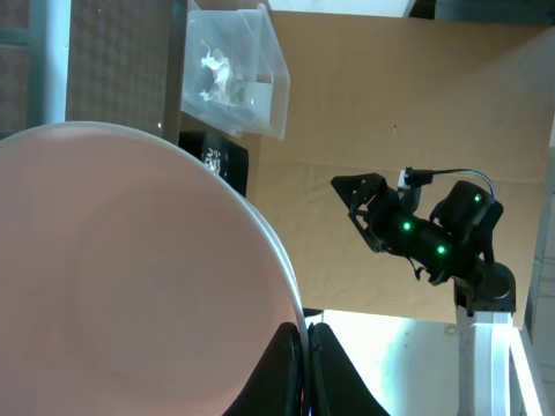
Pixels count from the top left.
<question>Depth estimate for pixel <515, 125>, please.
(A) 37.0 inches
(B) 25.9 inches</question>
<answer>(A) 37.0 inches</answer>
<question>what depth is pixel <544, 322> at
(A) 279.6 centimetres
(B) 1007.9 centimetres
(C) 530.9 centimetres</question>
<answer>(A) 279.6 centimetres</answer>
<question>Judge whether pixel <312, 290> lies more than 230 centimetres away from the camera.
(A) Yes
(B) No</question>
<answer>(B) No</answer>
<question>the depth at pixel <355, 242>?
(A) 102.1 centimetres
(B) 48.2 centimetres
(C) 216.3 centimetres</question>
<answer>(A) 102.1 centimetres</answer>
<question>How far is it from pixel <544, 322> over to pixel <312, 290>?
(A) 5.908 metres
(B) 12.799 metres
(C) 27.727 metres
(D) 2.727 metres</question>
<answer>(D) 2.727 metres</answer>
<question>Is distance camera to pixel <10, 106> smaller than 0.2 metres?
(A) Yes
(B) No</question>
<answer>(B) No</answer>
